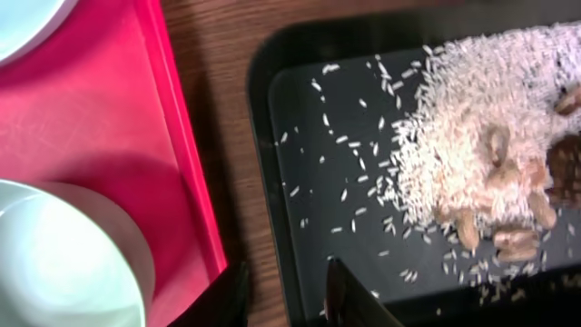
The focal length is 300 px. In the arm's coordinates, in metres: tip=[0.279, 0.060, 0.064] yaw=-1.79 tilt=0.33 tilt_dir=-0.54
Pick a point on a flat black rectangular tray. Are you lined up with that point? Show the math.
Flat black rectangular tray: pixel (313, 195)
Going straight down, the gripper lands at: (273, 208)
Offset right in the picture ≈ 0.023 m
Offset up in the picture ≈ 0.006 m
Picture right, in the arm's axes = (cos(yaw), sin(yaw)) = (cos(-1.79), sin(-1.79)) = (-0.217, -0.976)
Picture up, in the arm's axes = (-sin(yaw), cos(yaw)) = (0.976, -0.217)
Move = offset right * picture right + offset up * picture up = 0.023 * (-0.217, -0.976) + 0.006 * (0.976, -0.217) = (0.001, -0.024) m
Goal = tip + move = (0.279, 0.060) + (0.001, -0.024) = (0.280, 0.036) m
Length of the move = sqrt(0.001^2 + (-0.024)^2) = 0.024 m
Lined up (within 0.02 m)? 0.024 >= 0.02, so no
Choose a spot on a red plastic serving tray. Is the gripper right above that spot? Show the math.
Red plastic serving tray: pixel (110, 136)
Going straight down, the gripper lands at: (273, 208)
Offset right in the picture ≈ -0.086 m
Offset up in the picture ≈ 0.040 m
Picture right, in the arm's axes = (cos(yaw), sin(yaw)) = (cos(-1.79), sin(-1.79)) = (-0.217, -0.976)
Picture up, in the arm's axes = (-sin(yaw), cos(yaw)) = (0.976, -0.217)
Move = offset right * picture right + offset up * picture up = -0.086 * (-0.217, -0.976) + 0.040 * (0.976, -0.217) = (0.058, 0.075) m
Goal = tip + move = (0.279, 0.060) + (0.058, 0.075) = (0.337, 0.135) m
Length of the move = sqrt(0.058^2 + 0.075^2) = 0.095 m
Lined up (within 0.02 m)? 0.095 >= 0.02, so no
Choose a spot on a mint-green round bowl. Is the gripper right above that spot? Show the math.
Mint-green round bowl: pixel (64, 263)
Going straight down, the gripper lands at: (273, 208)
Offset right in the picture ≈ -0.115 m
Offset up in the picture ≈ -0.030 m
Picture right, in the arm's axes = (cos(yaw), sin(yaw)) = (cos(-1.79), sin(-1.79)) = (-0.217, -0.976)
Picture up, in the arm's axes = (-sin(yaw), cos(yaw)) = (0.976, -0.217)
Move = offset right * picture right + offset up * picture up = -0.115 * (-0.217, -0.976) + (-0.030) * (0.976, -0.217) = (-0.004, 0.119) m
Goal = tip + move = (0.279, 0.060) + (-0.004, 0.119) = (0.275, 0.179) m
Length of the move = sqrt((-0.004)^2 + 0.119^2) = 0.119 m
Lined up (within 0.02 m)? 0.119 >= 0.02, so no
